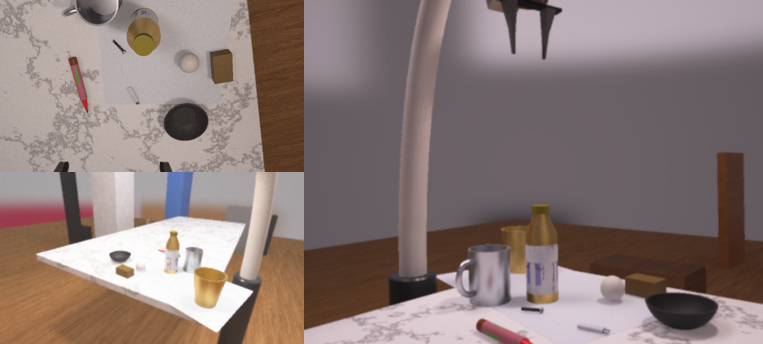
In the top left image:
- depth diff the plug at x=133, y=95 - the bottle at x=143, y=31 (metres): 0.187
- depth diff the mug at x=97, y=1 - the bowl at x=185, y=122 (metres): -0.115
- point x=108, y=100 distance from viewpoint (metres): 0.587
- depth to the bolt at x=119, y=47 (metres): 0.530
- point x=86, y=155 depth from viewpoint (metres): 0.652
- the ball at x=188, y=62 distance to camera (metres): 0.514
